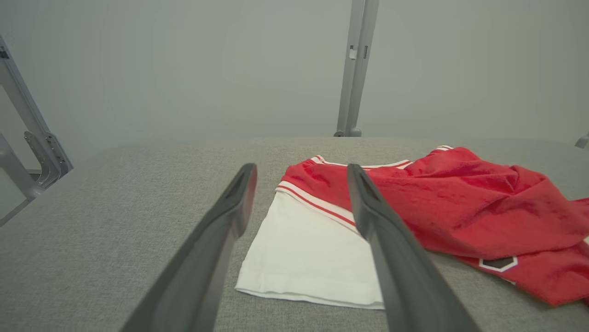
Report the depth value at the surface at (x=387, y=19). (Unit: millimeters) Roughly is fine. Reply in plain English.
In camera coordinates, the surface at (x=387, y=19) has a depth of 604 millimetres.

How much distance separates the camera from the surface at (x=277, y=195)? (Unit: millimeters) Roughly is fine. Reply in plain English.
The distance between the lens and the surface at (x=277, y=195) is 283 millimetres.

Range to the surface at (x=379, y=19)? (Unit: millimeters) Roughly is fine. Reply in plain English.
From the lens, the surface at (x=379, y=19) is about 603 millimetres away.

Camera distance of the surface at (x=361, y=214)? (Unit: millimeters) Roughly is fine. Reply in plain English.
The depth of the surface at (x=361, y=214) is 84 millimetres.

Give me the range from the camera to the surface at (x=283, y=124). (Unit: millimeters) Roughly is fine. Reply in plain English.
The distance between the lens and the surface at (x=283, y=124) is 746 millimetres.

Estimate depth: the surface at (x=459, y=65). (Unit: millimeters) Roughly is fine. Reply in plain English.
Seen from the camera, the surface at (x=459, y=65) lies at a depth of 670 millimetres.

